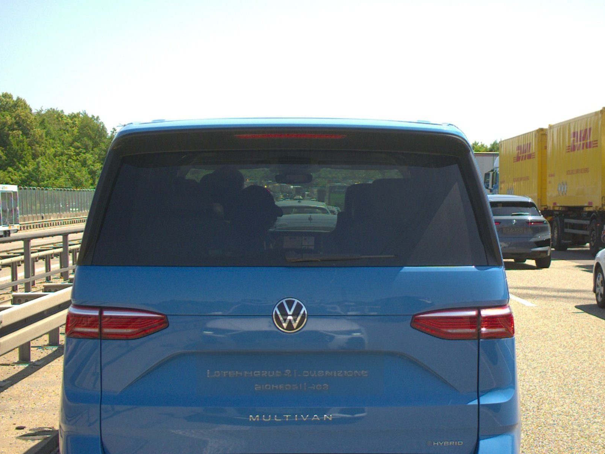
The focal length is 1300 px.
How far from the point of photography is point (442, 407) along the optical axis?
4848mm

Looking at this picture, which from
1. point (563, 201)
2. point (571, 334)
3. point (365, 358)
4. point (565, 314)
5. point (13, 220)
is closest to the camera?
point (365, 358)

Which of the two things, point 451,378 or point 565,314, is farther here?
point 565,314

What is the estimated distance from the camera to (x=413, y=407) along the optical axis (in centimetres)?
484

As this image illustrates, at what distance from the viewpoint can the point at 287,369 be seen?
487cm

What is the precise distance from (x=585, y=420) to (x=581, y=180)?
98.8 feet

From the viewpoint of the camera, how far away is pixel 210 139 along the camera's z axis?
15.8 feet

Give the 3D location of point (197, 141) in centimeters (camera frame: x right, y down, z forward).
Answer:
(-39, -31, 481)

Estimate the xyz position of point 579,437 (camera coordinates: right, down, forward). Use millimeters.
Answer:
(1801, 1362, 8413)

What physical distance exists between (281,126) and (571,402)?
5.40 meters

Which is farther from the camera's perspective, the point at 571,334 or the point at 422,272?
the point at 571,334

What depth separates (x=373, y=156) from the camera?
493cm

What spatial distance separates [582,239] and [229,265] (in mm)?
36596

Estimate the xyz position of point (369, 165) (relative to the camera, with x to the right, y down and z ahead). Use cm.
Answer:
(25, -23, 490)

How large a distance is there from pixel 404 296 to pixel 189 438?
37.6 inches

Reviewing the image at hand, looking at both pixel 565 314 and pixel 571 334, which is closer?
pixel 571 334

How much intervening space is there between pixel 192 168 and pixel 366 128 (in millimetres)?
867

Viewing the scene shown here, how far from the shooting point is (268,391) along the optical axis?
4884mm

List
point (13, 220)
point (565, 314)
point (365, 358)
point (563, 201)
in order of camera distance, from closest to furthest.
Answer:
point (365, 358) → point (565, 314) → point (563, 201) → point (13, 220)

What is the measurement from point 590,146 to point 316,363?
33.6 m

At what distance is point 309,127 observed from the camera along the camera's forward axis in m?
5.40

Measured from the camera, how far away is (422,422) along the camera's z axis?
4.82 metres

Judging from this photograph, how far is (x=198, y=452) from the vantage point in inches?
190
